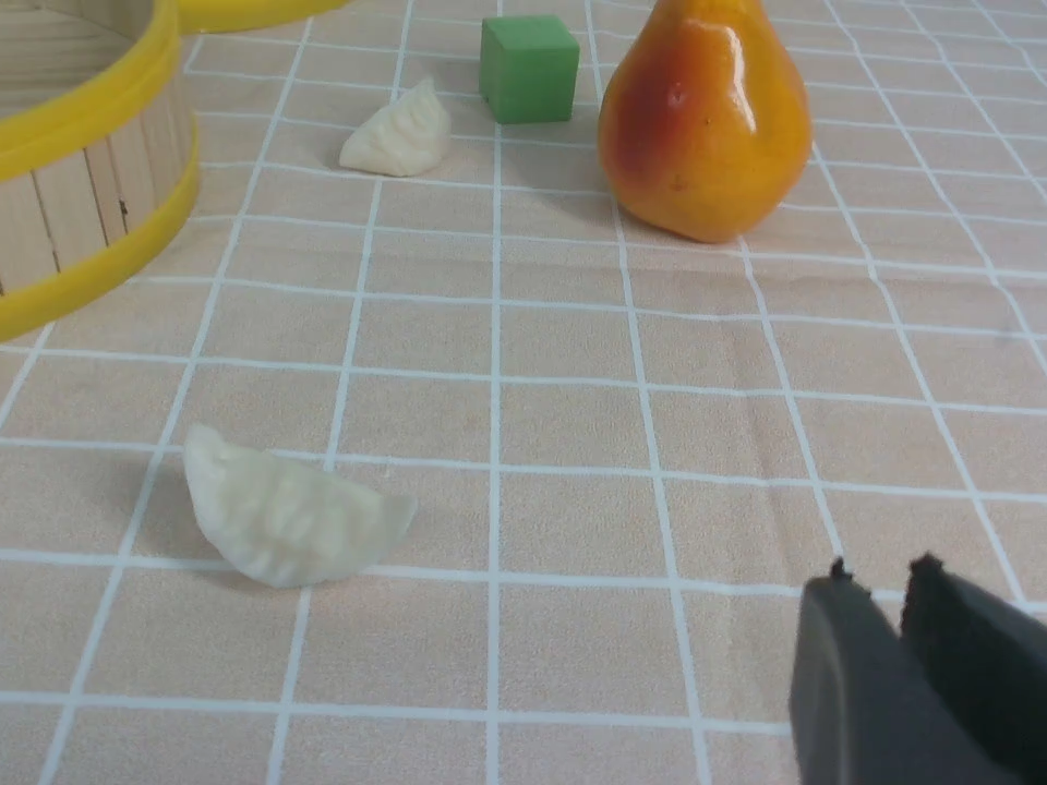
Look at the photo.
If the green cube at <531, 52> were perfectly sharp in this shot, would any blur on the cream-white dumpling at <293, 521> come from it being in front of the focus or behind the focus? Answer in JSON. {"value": "in front of the focus"}
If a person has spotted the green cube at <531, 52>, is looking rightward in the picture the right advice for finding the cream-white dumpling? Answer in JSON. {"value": "no"}
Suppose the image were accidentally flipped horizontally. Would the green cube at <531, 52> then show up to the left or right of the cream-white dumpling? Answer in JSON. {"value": "left"}
